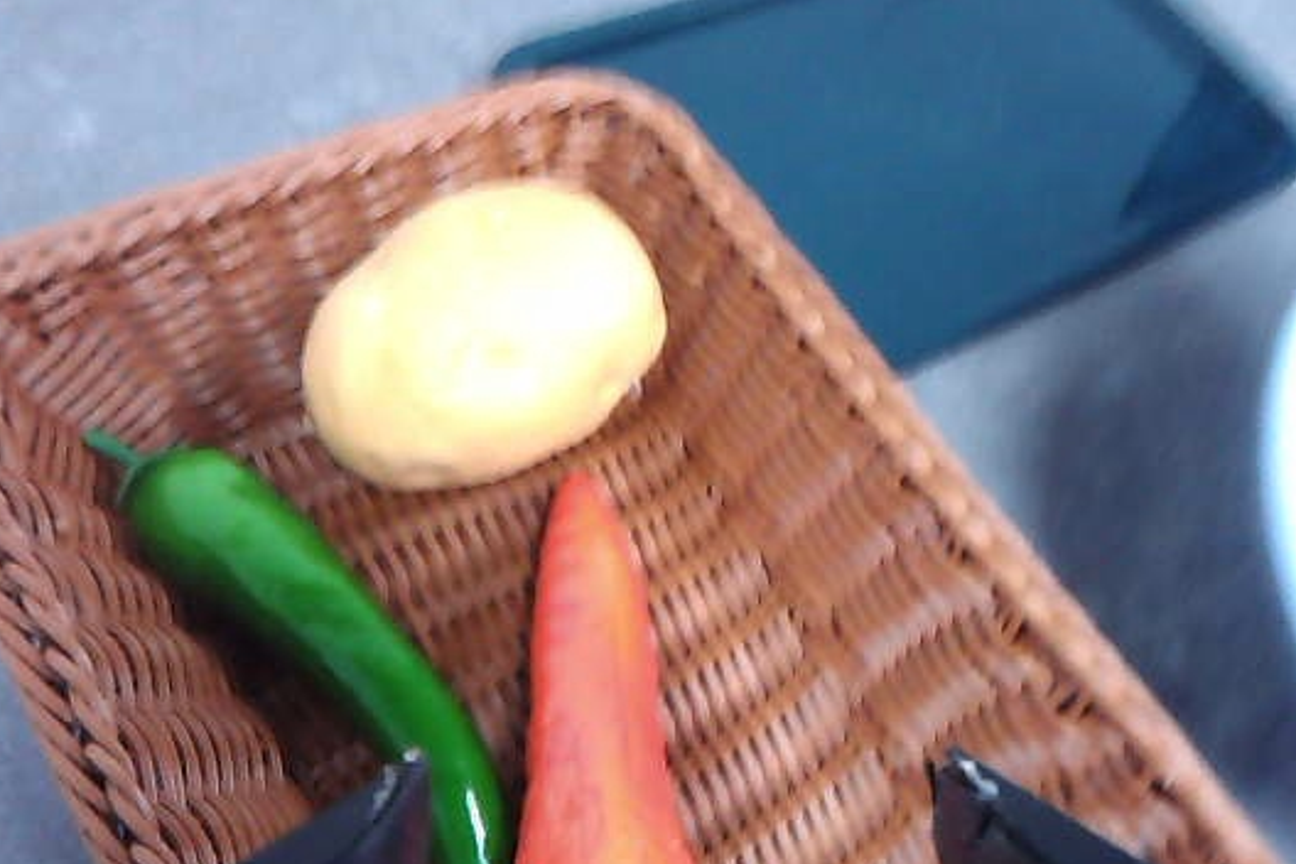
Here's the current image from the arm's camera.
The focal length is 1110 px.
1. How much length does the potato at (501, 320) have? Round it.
Around 0.09 m
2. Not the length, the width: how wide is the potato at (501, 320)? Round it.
Around 0.06 m
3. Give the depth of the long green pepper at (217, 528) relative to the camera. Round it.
Around 0.25 m
